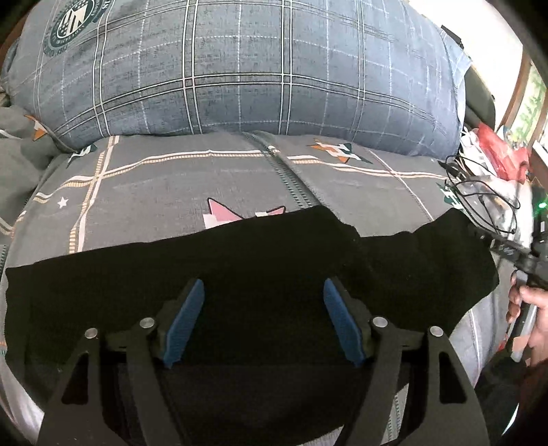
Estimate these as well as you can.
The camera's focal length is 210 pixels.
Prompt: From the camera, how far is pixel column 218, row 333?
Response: 10.5 cm

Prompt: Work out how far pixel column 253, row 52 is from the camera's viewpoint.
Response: 24.8 cm

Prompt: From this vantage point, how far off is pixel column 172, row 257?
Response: 13.6 cm

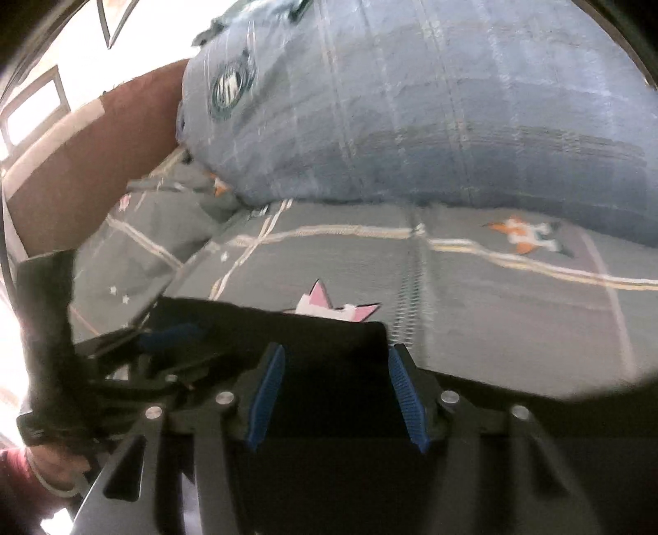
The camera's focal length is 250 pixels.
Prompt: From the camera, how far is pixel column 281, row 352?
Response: 11.2 cm

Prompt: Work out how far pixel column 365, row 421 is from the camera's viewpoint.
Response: 12.2 cm

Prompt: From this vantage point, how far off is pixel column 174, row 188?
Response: 43.1 cm

